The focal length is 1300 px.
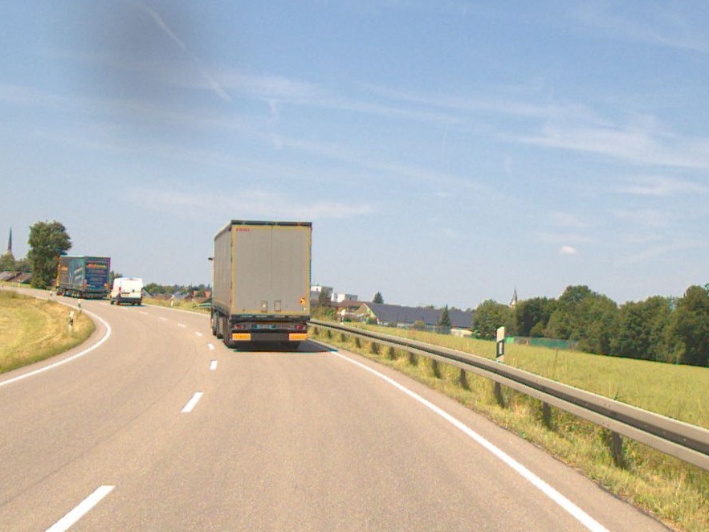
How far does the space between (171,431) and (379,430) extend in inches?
103

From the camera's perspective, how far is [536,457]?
44.1ft

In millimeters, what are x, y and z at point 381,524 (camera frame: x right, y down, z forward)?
(193, 1754, 9179)

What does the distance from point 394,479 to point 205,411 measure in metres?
7.41

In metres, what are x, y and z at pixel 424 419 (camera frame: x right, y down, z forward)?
(0.99, 2.05, 18.12)

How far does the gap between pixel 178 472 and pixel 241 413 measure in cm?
673

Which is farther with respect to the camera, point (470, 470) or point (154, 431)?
point (154, 431)

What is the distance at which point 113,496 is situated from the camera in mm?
10554

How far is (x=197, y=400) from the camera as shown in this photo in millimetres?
21335

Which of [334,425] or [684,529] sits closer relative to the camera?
[684,529]

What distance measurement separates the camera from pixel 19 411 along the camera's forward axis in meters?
18.8

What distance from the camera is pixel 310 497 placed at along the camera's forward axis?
10.5 metres

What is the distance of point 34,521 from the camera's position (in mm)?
9322

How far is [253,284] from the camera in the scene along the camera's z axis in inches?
1582

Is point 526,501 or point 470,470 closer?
point 526,501

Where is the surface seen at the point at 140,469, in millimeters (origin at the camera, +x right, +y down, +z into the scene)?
(-2036, 1844, 12293)

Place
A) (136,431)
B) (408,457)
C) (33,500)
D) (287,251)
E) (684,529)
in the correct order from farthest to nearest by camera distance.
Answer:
(287,251) → (136,431) → (408,457) → (33,500) → (684,529)

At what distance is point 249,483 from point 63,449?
3374 millimetres

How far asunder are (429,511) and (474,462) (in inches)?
128

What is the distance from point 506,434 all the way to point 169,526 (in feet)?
24.8

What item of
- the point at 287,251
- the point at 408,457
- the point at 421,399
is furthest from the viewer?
the point at 287,251

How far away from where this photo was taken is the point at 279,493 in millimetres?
10772

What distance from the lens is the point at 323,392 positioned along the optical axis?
2334 cm
